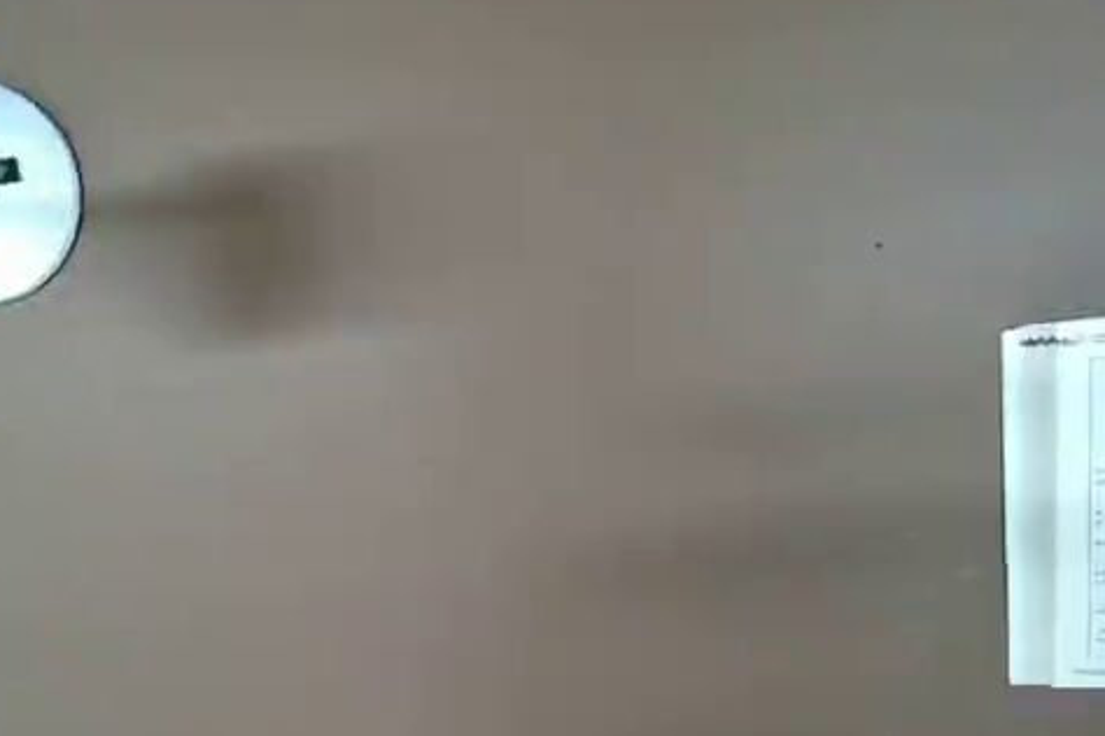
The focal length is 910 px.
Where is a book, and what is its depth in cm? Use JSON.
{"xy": [1099, 390], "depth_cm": 54.9}
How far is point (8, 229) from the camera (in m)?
0.574
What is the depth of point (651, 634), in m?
0.614
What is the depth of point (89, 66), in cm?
57.2
